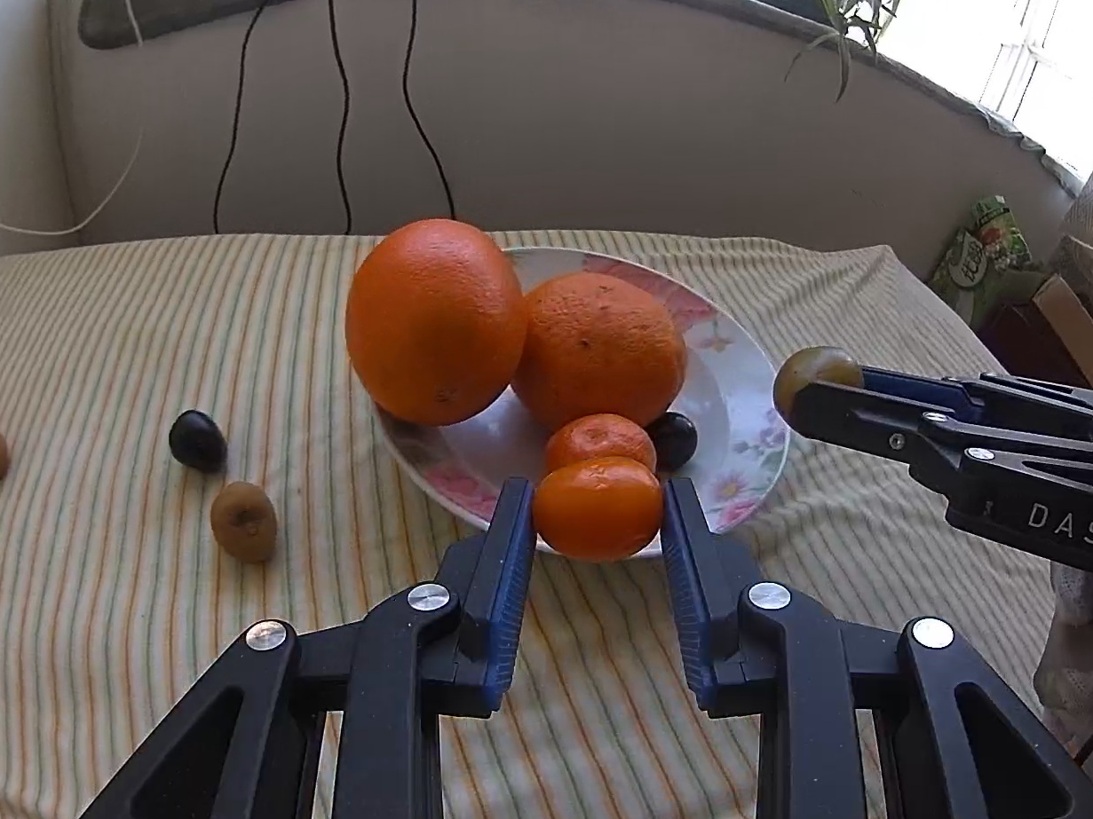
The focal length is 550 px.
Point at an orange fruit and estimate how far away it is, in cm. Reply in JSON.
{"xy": [433, 326], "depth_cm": 15.5}
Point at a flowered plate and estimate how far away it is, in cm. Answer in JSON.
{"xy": [463, 461], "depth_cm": 19.2}
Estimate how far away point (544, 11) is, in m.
0.39
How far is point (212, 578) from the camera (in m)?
0.14
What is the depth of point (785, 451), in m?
0.21
